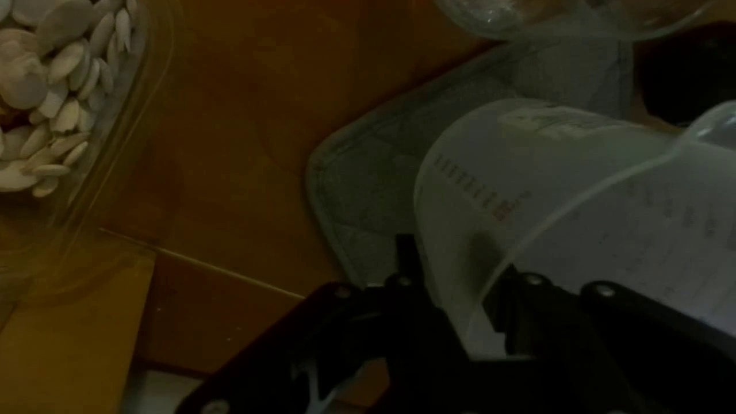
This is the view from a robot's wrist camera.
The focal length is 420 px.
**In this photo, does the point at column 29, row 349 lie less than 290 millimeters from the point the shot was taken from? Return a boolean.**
true

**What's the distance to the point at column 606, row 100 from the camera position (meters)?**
The point at column 606, row 100 sits about 0.259 meters away.

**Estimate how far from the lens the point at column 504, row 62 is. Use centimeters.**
The point at column 504, row 62 sits about 23.2 centimeters away.

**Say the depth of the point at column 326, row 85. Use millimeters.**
Roughly 217 millimeters.

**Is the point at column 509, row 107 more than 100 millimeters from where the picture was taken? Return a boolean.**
true

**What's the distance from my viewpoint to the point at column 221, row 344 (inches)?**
I'd say 11.3 inches.

